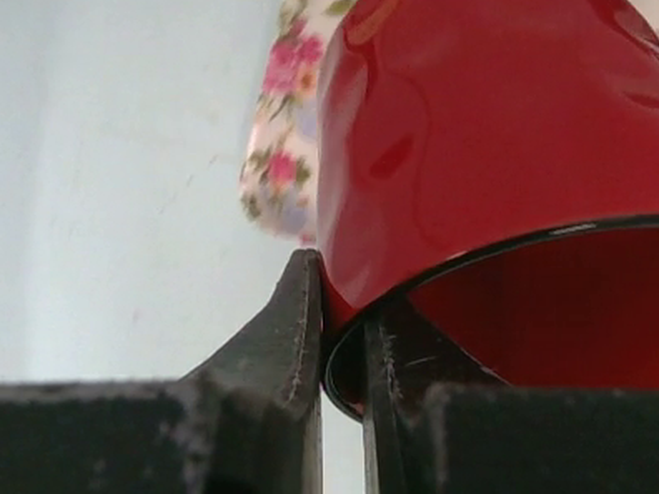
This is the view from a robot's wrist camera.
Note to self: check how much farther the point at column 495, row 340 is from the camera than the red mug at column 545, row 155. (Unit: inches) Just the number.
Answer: 2.4
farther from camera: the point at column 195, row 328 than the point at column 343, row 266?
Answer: yes
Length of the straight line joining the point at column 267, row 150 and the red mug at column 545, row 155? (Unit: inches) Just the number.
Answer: 10.3
